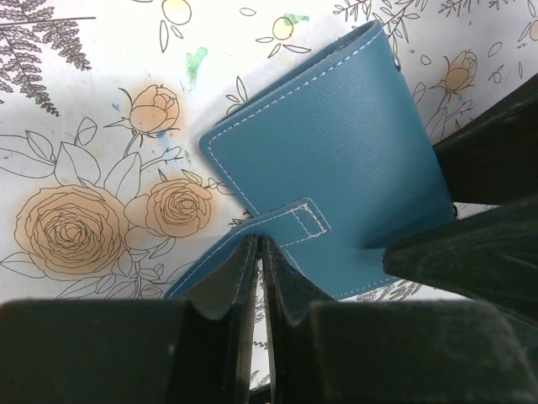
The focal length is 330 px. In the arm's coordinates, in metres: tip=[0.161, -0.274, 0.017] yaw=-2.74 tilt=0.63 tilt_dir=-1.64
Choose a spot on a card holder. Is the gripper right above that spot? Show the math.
Card holder: pixel (325, 156)
Going straight down, the gripper lands at: (258, 244)
Gap right in the image ≈ 0.020 m
Gap up in the image ≈ 0.042 m
Image right, in the arm's axes = (cos(yaw), sin(yaw)) = (cos(-2.74), sin(-2.74)) = (-0.920, -0.391)
Image up, in the arm's axes = (-sin(yaw), cos(yaw)) = (0.391, -0.920)
Move = gap right * image right + gap up * image up = 0.020 * (-0.920, -0.391) + 0.042 * (0.391, -0.920) = (-0.002, -0.046) m
Goal = tip + move = (0.161, -0.274) + (-0.002, -0.046) = (0.159, -0.320) m
Length of the move = sqrt((-0.002)^2 + (-0.046)^2) = 0.046 m
Lined up (within 0.02 m)? 0.046 >= 0.02, so no
